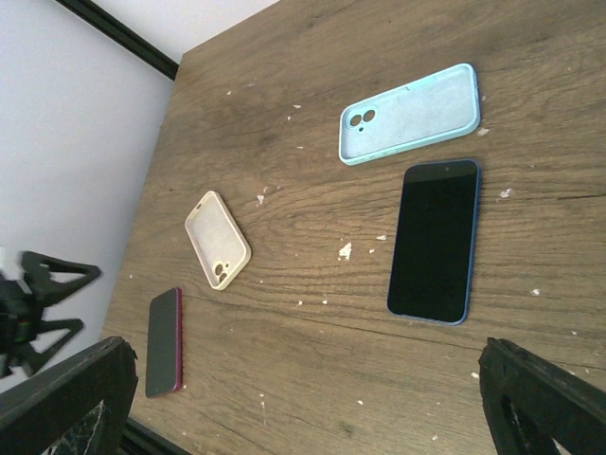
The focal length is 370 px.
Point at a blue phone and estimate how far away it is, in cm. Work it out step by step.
Pixel: (430, 283)
Edge pixels: (426, 320), (442, 161)
Span in pixels = √((442 − 426)² + (320 − 161)²) = 160 px
Actual span ≈ 14.7 cm
Depth = focal length × actual span ÷ span in pixels = 370 × 14.7 ÷ 160 = 34.0 cm
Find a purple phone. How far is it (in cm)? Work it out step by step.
Pixel: (165, 370)
Edge pixels: (163, 293), (163, 393)
Span in pixels = 393 − 293 = 100 px
Actual span ≈ 14.5 cm
Depth = focal length × actual span ÷ span in pixels = 370 × 14.5 ÷ 100 = 53.6 cm
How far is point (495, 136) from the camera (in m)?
0.33
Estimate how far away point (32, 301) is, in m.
0.36
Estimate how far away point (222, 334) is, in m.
0.47
